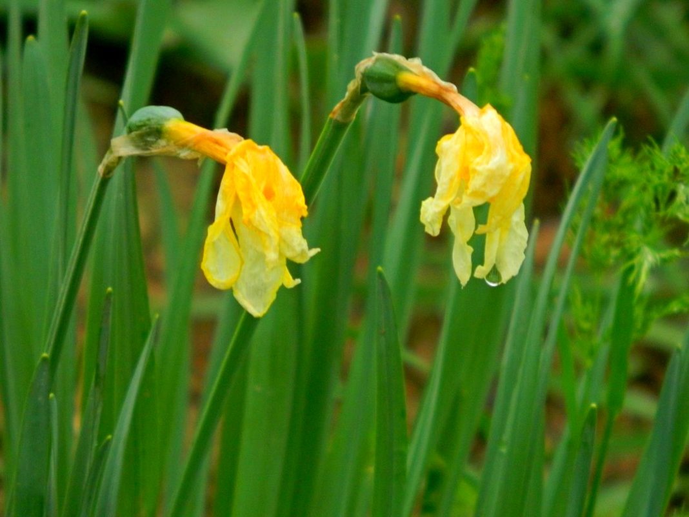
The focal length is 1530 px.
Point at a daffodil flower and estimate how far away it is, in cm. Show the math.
Position in the image: (462, 166)
Edge pixels: (396, 55), (518, 270)
Span in the image = sqrt((518 - 396)^2 + (270 - 55)^2) = 247 px
Physical span ≈ 5.7 cm
Depth = focal length * physical span / span in the image = 1530 * 5.7 / 247 = 35.3 cm
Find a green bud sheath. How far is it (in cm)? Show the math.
Position in the image: (384, 80)
Edge pixels: (368, 65), (405, 100)
Span in the image = sqrt((405 - 368)^2 + (100 - 65)^2) = 51 px
Physical span ≈ 1.2 cm
Depth = focal length * physical span / span in the image = 1530 * 1.2 / 51 = 36.0 cm
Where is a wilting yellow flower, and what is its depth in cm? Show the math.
Position in the image: (239, 203)
Edge pixels: (150, 106), (297, 282)
Span in the image = sqrt((297 - 150)^2 + (282 - 106)^2) = 229 px
Physical span ≈ 5.2 cm
Depth = focal length * physical span / span in the image = 1530 * 5.2 / 229 = 34.7 cm
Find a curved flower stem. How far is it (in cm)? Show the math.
Position in the image: (74, 272)
Edge pixels: (51, 376), (102, 175)
Span in the image = sqrt((102 - 51)^2 + (376 - 175)^2) = 207 px
Physical span ≈ 5.2 cm
Depth = focal length * physical span / span in the image = 1530 * 5.2 / 207 = 38.4 cm
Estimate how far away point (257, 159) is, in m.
0.348
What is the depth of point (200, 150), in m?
0.358
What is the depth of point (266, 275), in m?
0.351
